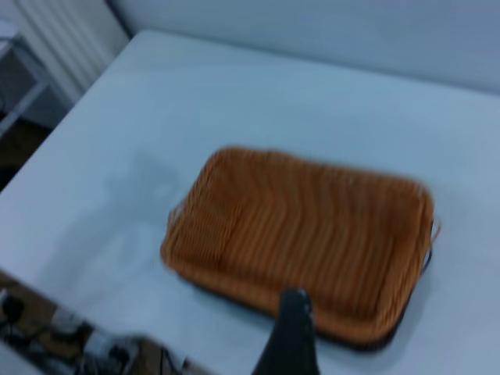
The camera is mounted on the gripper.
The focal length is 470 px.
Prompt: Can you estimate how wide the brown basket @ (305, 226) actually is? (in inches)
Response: 7.7 inches

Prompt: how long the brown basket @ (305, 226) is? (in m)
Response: 0.303 metres

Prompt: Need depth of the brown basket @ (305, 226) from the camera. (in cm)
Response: 68.1 centimetres

